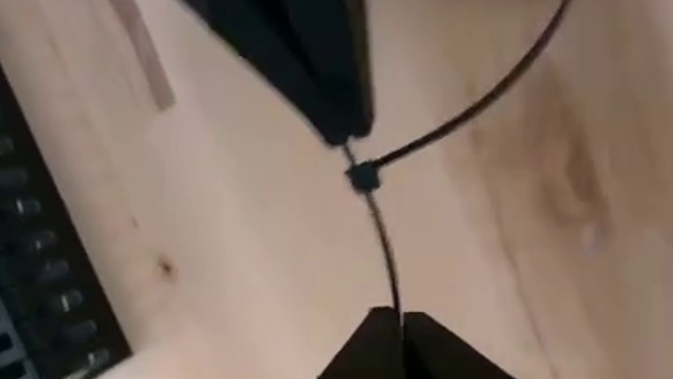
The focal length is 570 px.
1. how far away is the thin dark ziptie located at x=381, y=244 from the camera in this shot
About 202 millimeters.
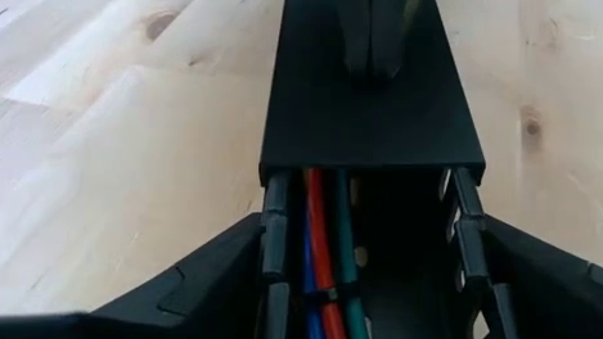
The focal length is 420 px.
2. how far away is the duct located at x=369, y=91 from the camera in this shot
About 116 millimeters.
